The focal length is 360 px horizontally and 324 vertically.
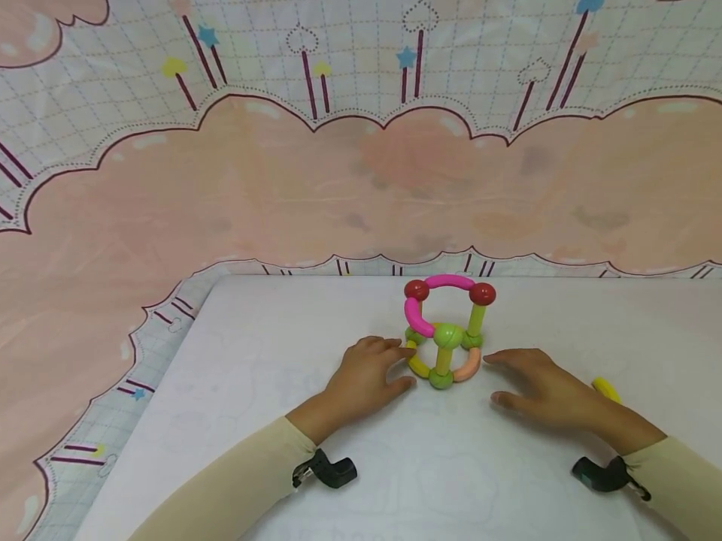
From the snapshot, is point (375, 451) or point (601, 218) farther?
point (601, 218)

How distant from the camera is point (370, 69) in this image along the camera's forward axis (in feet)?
1.25

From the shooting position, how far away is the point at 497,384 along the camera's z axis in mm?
518

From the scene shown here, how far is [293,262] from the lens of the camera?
2.280ft

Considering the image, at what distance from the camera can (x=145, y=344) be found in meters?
0.58

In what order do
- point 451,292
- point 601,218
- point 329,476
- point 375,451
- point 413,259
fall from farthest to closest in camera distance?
1. point 451,292
2. point 413,259
3. point 601,218
4. point 375,451
5. point 329,476

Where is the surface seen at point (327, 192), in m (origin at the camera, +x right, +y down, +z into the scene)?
(-0.050, -0.127, 0.534)

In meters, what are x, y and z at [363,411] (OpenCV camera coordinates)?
(0.003, 0.198, 0.458)

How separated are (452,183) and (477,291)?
0.546 feet

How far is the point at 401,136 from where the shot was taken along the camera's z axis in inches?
17.44

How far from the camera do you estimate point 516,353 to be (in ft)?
1.59

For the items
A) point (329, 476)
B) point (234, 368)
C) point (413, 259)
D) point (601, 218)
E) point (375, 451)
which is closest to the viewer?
point (329, 476)

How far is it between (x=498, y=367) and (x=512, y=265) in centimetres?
21.2

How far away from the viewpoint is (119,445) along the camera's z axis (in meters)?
0.54

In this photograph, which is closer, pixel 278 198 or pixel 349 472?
pixel 349 472

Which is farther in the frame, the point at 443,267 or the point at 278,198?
the point at 443,267

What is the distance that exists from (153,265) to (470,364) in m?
0.51

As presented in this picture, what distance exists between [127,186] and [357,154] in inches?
11.78

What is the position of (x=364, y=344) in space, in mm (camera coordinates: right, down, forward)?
(6, 120, 527)

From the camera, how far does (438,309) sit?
0.76m

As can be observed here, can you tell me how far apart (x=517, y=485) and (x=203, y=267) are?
0.60m

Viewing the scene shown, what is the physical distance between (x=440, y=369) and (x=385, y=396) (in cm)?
8.5

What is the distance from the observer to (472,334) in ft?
1.79
